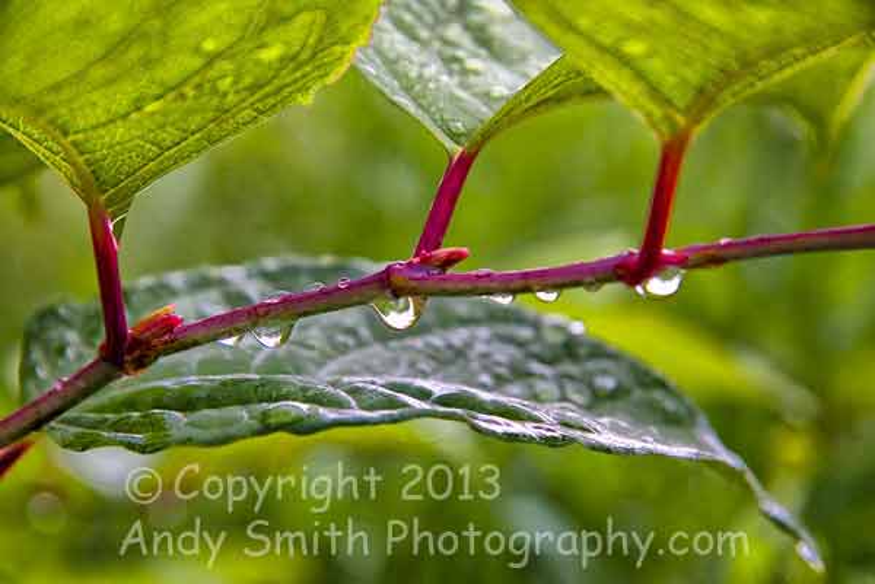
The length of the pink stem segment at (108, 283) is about 17 millimetres.
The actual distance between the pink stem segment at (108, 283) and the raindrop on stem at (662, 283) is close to 58 millimetres.
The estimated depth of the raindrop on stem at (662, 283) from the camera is 194 millimetres.
